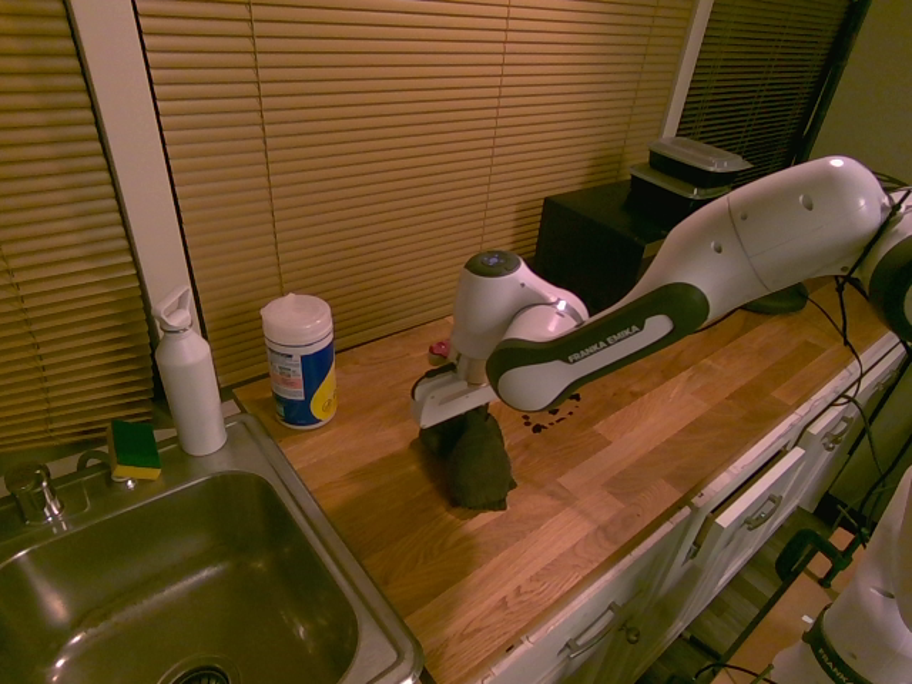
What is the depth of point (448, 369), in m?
0.786
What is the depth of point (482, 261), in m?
0.709
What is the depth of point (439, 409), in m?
0.811
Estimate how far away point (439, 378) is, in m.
0.790
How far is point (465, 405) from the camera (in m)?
0.839
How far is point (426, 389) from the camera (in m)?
0.781
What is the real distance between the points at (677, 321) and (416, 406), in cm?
38.1
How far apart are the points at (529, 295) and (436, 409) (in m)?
0.221
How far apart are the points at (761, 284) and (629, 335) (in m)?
0.133
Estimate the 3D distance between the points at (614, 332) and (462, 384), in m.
0.275
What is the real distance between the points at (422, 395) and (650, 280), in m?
0.348
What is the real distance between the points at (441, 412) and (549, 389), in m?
0.226
